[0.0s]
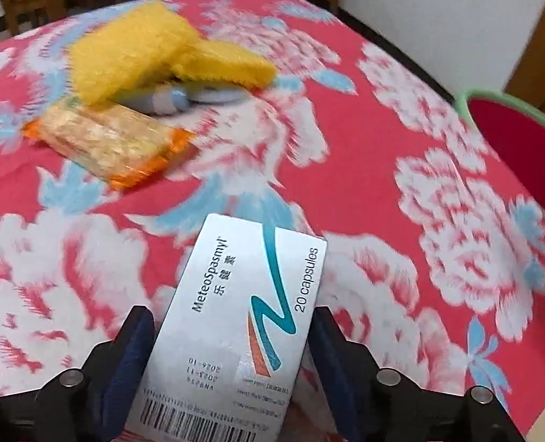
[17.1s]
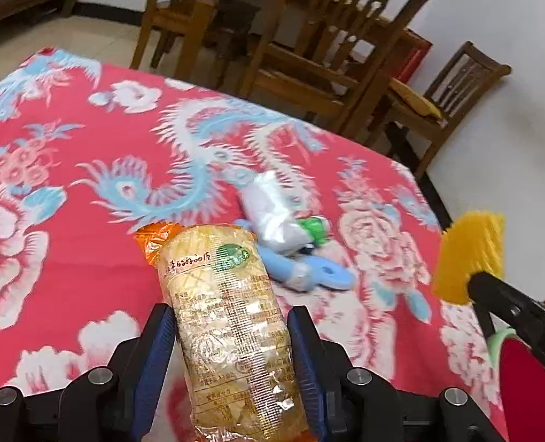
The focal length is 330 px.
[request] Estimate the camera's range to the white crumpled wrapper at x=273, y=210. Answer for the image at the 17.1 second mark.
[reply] approximately 24.3 cm
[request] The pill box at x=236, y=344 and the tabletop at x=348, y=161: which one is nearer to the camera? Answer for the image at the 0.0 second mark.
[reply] the pill box
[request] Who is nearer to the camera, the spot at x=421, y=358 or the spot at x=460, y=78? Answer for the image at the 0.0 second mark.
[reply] the spot at x=421, y=358
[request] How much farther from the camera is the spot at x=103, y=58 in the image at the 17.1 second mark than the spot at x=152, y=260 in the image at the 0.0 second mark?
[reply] 139.1 cm
